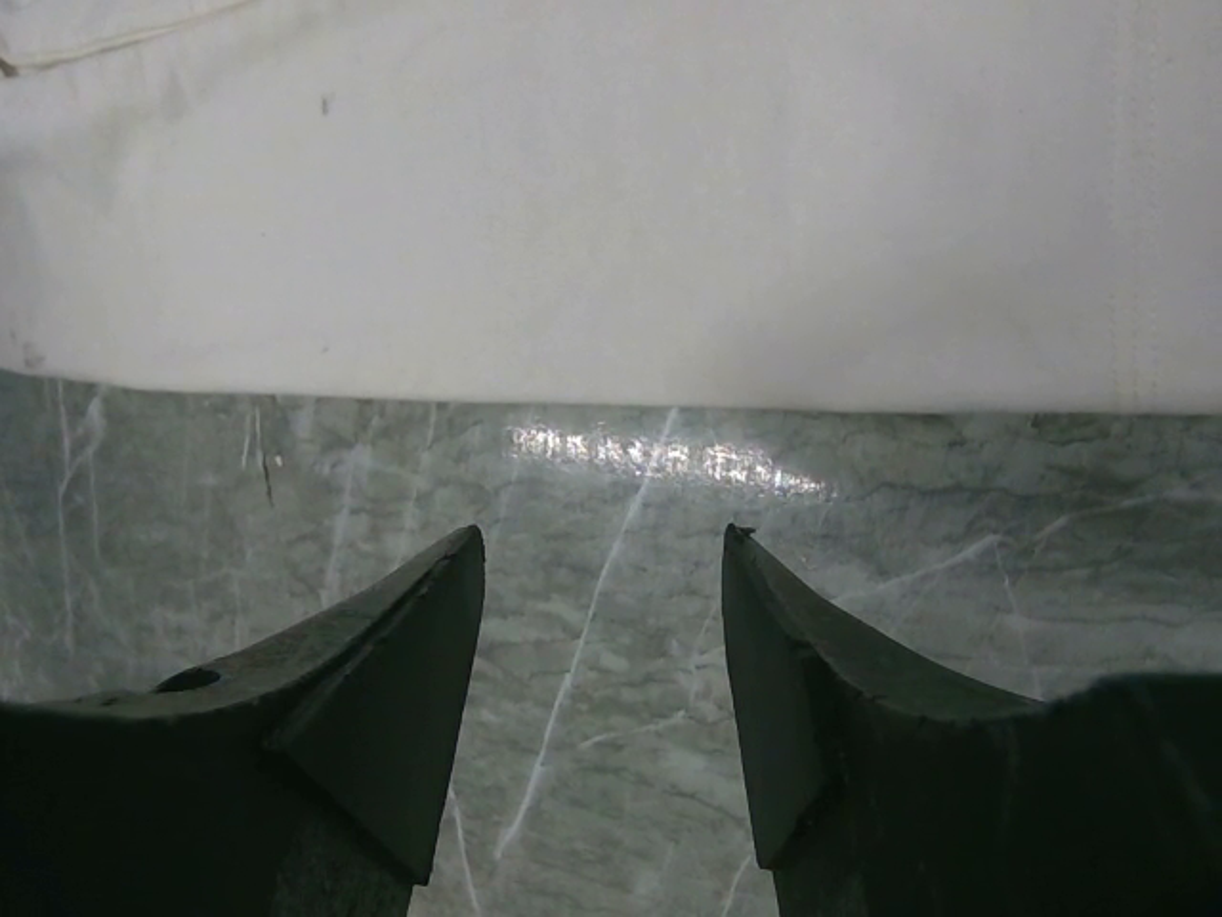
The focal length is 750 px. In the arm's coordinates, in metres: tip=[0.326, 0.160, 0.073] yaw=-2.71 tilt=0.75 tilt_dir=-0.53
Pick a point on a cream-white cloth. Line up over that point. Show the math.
Cream-white cloth: pixel (881, 205)
Spot straight below the gripper: (717, 468)
Error right in the image ≈ 0.038 m
Error up in the image ≈ 0.066 m
Image right, in the arm's axes = (cos(yaw), sin(yaw)) = (cos(-2.71), sin(-2.71)) = (-0.908, -0.418)
Image up, in the arm's axes = (-sin(yaw), cos(yaw)) = (0.418, -0.908)
Move = error right * image right + error up * image up = 0.038 * (-0.908, -0.418) + 0.066 * (0.418, -0.908) = (-0.007, -0.076) m
Goal = tip + move = (0.326, 0.160) + (-0.007, -0.076) = (0.319, 0.084) m
Length of the move = sqrt((-0.007)^2 + (-0.076)^2) = 0.076 m
Already lined up (within 0.02 m)? 0.076 >= 0.02, so no
